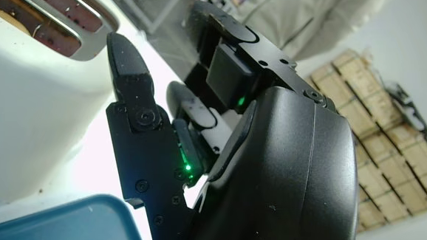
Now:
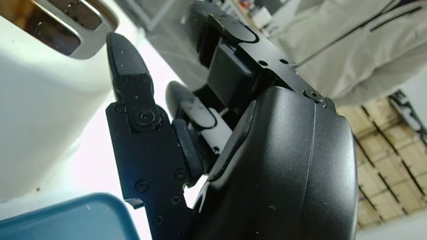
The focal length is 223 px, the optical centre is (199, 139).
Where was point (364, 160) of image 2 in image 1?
[368, 161]
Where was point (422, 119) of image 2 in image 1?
[426, 118]
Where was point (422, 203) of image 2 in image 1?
[426, 204]
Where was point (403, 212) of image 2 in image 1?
[408, 213]
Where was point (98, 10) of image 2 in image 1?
[99, 12]
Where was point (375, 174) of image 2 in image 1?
[379, 175]
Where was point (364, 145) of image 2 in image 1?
[367, 145]
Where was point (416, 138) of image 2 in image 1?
[420, 138]
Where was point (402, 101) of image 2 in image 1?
[405, 101]
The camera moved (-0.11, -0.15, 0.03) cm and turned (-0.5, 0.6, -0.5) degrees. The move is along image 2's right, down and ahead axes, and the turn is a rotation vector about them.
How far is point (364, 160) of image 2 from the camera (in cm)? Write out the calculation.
Same point in image 1: (368, 161)
Lens distortion: small
With the camera's turn undone = (368, 161) rotated by (0.5, -0.6, 0.5) degrees = (364, 160)
Parallax in x = 364 − 364 = 0 px, too small to triangulate
Estimated depth ≈ 276.2 cm
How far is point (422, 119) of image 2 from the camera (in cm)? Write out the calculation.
Same point in image 1: (426, 118)
Lens distortion: too large to triangulate
Estimated depth ≈ 246.1 cm
